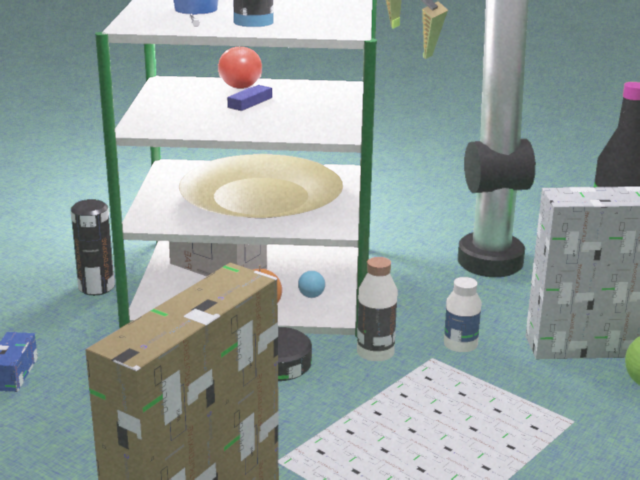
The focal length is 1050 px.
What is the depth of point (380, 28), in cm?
295.5
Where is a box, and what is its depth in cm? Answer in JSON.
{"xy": [16, 359], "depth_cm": 129.2}
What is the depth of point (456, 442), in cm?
121.4
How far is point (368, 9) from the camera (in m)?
1.395
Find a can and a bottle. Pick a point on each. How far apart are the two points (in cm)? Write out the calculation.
Can: pixel (92, 247), depth ≈ 148.5 cm
Bottle: pixel (462, 316), depth ≈ 137.1 cm
Gap in the image plane ≈ 51.8 cm
Depth gap = 148.5 - 137.1 = 11.4 cm
Straight-line distance = sqrt(gap in the image plane^2 + depth gap^2) = sqrt(51.8^2 + 11.4^2) = 53.0 cm
